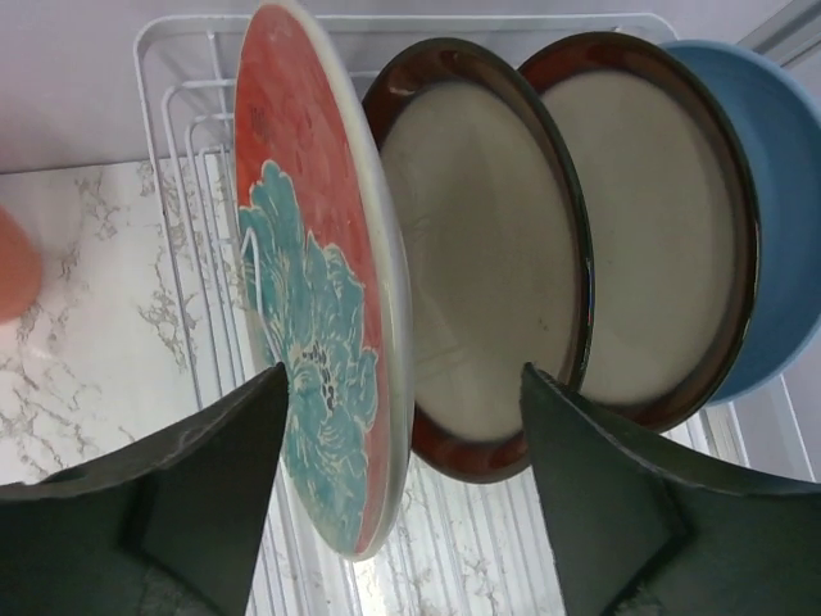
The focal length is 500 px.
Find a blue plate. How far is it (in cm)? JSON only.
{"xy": [774, 116], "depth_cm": 21.9}
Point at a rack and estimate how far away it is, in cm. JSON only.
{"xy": [466, 551], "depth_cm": 33.4}
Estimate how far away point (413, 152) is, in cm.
25.3
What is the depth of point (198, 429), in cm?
9.7
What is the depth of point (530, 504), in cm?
35.2
